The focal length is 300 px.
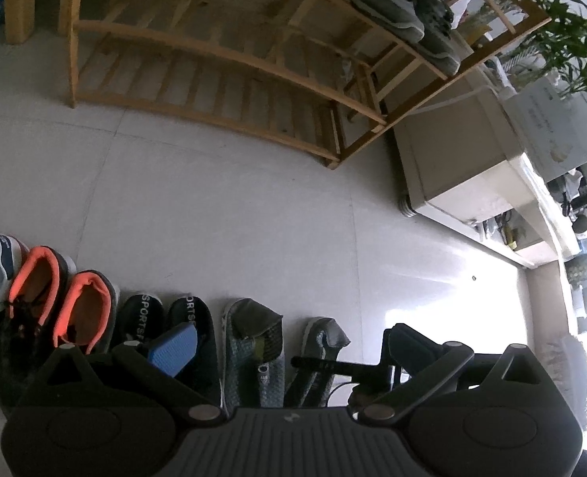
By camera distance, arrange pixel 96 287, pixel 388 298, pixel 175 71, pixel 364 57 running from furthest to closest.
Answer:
pixel 364 57 > pixel 388 298 > pixel 175 71 > pixel 96 287

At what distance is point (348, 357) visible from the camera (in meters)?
0.62

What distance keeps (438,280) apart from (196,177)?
0.80 metres

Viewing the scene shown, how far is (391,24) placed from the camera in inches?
13.19

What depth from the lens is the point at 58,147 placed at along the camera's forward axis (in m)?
0.44

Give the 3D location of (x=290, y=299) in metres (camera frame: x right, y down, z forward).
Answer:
(-0.007, 0.124, 0.599)

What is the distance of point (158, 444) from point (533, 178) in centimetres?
93.8

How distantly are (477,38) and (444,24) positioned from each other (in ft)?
2.04

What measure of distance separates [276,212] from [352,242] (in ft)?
0.71

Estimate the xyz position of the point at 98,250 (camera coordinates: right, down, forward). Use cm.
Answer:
(-33.7, 1.6, 43.7)

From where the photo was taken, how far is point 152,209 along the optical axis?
51.3 cm

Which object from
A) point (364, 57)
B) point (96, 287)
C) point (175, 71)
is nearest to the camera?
point (96, 287)

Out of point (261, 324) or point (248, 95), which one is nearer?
point (261, 324)

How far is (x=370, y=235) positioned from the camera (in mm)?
787

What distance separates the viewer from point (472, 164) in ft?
2.23

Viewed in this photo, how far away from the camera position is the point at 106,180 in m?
0.48

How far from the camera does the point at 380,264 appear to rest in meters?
0.77

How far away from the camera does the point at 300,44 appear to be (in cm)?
61.9

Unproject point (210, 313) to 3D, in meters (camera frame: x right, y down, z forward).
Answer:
(-0.148, 0.133, 0.508)

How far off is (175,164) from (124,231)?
0.18m

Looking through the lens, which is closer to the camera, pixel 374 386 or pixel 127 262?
pixel 374 386

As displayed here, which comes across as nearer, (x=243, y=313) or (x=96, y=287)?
(x=96, y=287)

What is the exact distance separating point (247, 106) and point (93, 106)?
373 millimetres
